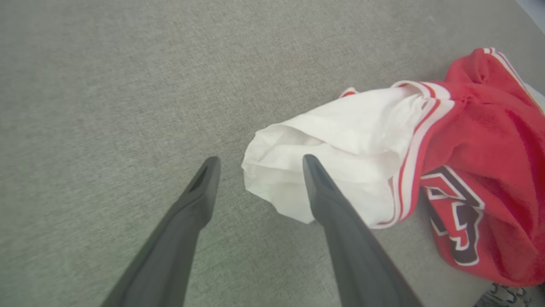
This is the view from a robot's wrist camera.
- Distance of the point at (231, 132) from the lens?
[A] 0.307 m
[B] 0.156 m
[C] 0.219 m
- [B]
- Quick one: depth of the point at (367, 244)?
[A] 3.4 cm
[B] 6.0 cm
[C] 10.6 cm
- [B]
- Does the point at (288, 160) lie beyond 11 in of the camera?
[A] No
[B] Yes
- [A]
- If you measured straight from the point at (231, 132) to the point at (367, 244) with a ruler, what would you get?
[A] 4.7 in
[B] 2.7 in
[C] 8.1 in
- [A]
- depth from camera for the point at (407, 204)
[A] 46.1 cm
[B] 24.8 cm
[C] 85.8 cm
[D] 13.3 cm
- [D]
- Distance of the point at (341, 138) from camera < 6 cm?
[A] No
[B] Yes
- [A]
